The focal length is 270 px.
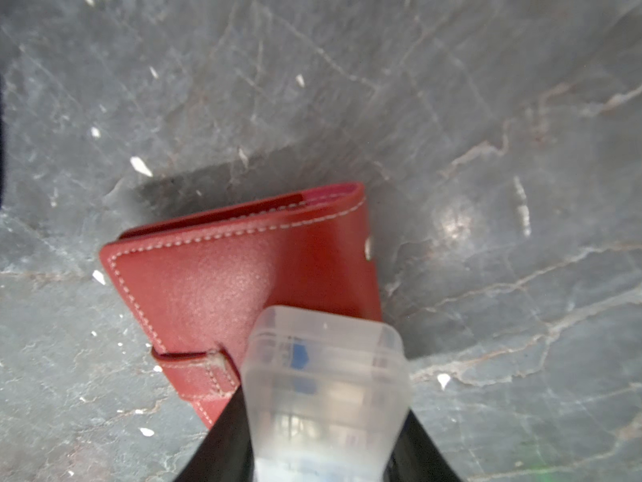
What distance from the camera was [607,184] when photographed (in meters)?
0.069

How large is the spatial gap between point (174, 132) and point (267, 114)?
28 millimetres

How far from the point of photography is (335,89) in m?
0.067

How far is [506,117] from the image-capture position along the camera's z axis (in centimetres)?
6.5

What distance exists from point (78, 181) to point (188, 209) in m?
0.037

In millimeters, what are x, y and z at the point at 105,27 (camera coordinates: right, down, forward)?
(-54, -50, 67)

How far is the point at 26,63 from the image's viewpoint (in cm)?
7.3

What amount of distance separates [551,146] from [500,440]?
4.50 inches

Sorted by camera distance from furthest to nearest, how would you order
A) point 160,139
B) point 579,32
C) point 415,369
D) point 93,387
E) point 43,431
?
1. point 43,431
2. point 93,387
3. point 415,369
4. point 160,139
5. point 579,32

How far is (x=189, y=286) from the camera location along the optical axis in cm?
7.7

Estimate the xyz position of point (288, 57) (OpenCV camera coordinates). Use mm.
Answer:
(-8, -42, 65)

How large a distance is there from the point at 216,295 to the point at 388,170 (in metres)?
0.058

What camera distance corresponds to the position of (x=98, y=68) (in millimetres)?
71

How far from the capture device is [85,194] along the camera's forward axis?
0.088 meters

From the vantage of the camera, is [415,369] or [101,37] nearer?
[101,37]

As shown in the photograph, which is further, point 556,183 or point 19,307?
point 19,307

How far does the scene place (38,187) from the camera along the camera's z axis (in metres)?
0.089

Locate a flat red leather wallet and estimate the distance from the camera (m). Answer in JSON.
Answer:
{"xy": [239, 271], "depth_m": 0.073}
